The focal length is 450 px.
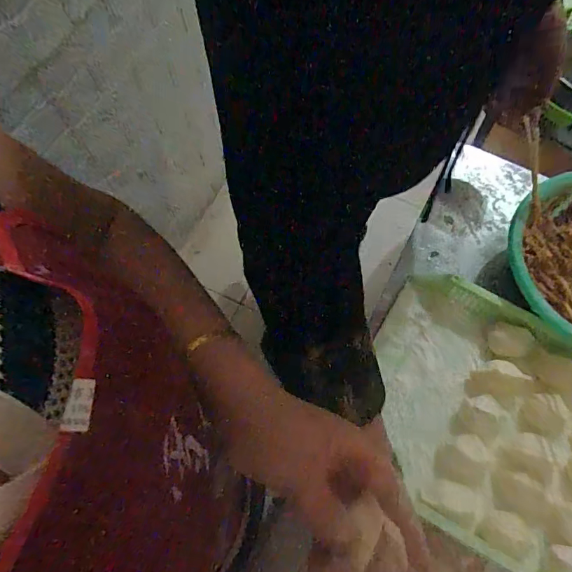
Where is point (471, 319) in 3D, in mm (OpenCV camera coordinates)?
(240, 43, 542)

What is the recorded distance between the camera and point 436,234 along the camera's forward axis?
62.2 cm

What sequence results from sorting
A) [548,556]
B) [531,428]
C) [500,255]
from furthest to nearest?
[500,255] → [531,428] → [548,556]

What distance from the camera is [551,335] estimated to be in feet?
1.674

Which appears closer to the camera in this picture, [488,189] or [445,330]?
[445,330]

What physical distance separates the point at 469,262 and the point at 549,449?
0.262 metres

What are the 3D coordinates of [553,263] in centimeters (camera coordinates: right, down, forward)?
(35.3, -2.9, 55.0)

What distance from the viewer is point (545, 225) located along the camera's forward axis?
0.564 metres

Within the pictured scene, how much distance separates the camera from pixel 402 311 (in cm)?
57.2

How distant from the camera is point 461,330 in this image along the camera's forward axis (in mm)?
547

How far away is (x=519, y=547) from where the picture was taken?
0.423 meters

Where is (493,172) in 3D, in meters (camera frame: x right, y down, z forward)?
(0.320, -0.171, 0.657)

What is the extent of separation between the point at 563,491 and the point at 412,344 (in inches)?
9.44

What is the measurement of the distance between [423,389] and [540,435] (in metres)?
0.140

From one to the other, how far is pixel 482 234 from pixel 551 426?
0.911 ft

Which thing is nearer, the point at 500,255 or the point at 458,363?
the point at 458,363

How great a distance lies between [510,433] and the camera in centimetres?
48.2

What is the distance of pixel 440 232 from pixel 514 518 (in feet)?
1.225

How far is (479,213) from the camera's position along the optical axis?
0.637 meters

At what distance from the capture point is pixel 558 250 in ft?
1.819

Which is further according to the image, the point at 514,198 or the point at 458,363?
the point at 514,198

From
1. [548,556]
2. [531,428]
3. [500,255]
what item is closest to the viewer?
[548,556]

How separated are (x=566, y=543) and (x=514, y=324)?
0.245 metres
